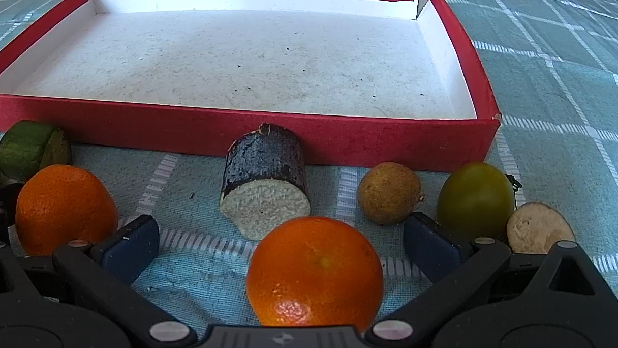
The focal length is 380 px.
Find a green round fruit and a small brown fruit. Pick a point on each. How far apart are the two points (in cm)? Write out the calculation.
Green round fruit: at (476, 199), depth ≈ 13.4 cm
Small brown fruit: at (388, 192), depth ≈ 14.6 cm
Difference in the image plane ≈ 3.4 cm
Depth difference = 14.6 - 13.4 = 1.2 cm
Straight-line distance = √(difference in the image plane² + depth difference²) = √(3.4² + 1.2²) = 3.6 cm
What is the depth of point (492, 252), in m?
0.079
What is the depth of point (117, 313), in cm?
5.9
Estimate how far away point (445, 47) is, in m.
0.250
